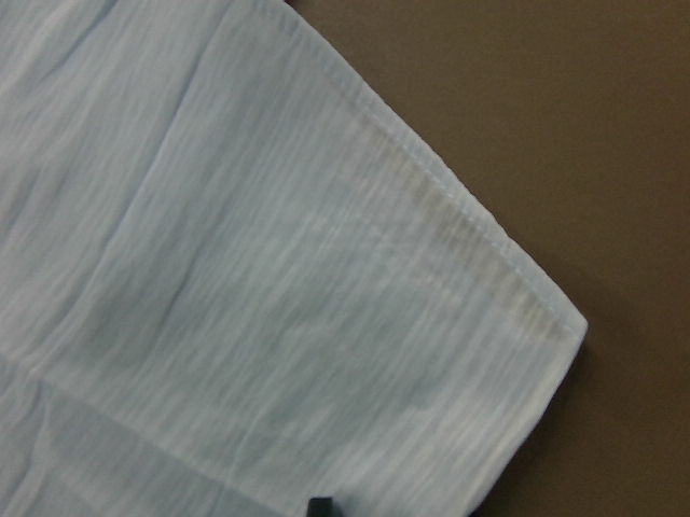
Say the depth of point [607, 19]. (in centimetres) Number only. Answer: 16.3
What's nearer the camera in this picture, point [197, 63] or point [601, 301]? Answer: point [601, 301]
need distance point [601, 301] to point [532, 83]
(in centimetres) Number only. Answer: 7.4
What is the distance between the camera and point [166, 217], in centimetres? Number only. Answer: 17.9
